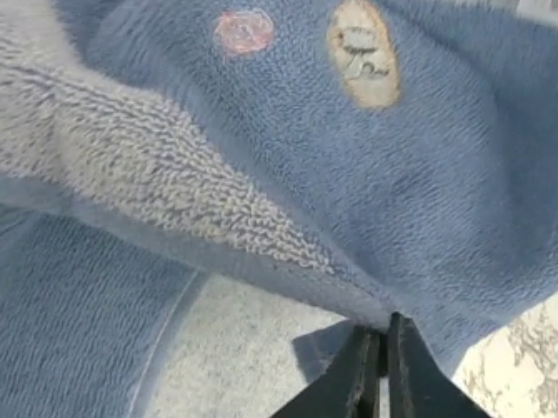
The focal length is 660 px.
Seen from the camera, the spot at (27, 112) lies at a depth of 0.15 meters.
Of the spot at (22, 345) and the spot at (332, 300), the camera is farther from the spot at (22, 345).
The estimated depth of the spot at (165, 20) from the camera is 0.17 meters.
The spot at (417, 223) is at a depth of 0.18 meters.
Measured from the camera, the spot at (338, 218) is 0.18 meters away.
